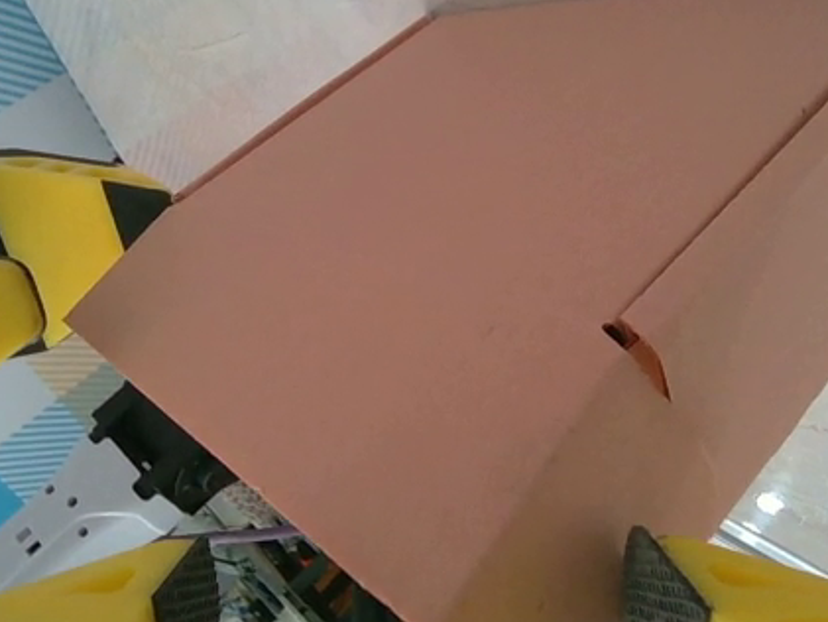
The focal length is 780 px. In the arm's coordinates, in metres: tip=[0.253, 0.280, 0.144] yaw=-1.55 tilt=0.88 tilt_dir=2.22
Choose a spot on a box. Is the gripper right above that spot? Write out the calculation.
Box: pixel (476, 323)
Spot straight below the gripper: (418, 577)
Error right in the image ≈ -0.019 m (measured parallel to the ground, though from here the point appears right of the landing spot)
Error up in the image ≈ 0.001 m
Image right, in the arm's axes = (cos(yaw), sin(yaw)) = (cos(-1.55), sin(-1.55)) = (0.021, -1.000)
Image up, in the arm's axes = (-sin(yaw), cos(yaw)) = (1.000, 0.021)
Move = error right × image right + error up × image up = -0.019 × (0.021, -1.000) + 0.001 × (1.000, 0.021) = (0.001, 0.019) m
Target = tip + move = (0.253, 0.280) + (0.001, 0.019) = (0.254, 0.299) m
Length of the move = √(0.001² + 0.019²) = 0.019 m
Lined up (within 0.02 m)? 0.019 < 0.02, so yes
